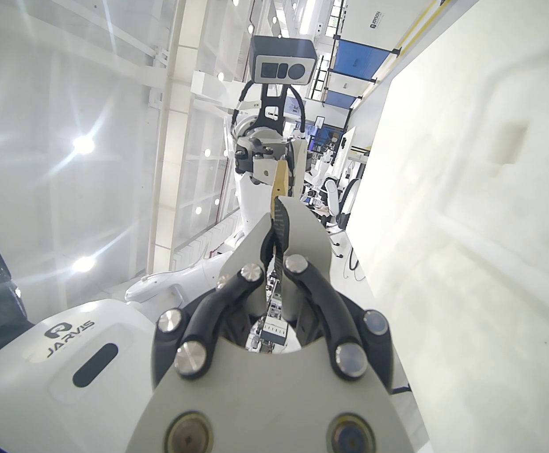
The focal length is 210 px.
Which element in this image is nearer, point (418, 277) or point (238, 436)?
point (238, 436)

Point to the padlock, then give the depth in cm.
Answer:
(280, 178), 15.6 cm

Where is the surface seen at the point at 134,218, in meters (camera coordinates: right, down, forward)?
(-2.467, -0.148, 3.682)

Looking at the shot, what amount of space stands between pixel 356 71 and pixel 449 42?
4.531m

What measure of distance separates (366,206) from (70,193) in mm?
3667

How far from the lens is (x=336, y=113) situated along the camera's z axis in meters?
5.275

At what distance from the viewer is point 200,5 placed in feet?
9.915

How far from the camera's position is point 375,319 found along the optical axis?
0.075 m

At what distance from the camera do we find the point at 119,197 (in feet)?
10.846

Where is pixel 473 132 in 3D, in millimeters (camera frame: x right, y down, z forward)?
(238, -112, 231)

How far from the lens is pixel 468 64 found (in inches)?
12.10

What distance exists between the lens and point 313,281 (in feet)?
0.234

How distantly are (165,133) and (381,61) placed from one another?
13.021ft

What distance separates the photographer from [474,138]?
0.230m

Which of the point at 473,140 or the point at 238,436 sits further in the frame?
the point at 473,140

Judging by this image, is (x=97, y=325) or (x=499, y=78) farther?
(x=97, y=325)

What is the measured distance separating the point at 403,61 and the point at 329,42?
10.046 ft

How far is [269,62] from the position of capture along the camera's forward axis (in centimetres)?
19.9
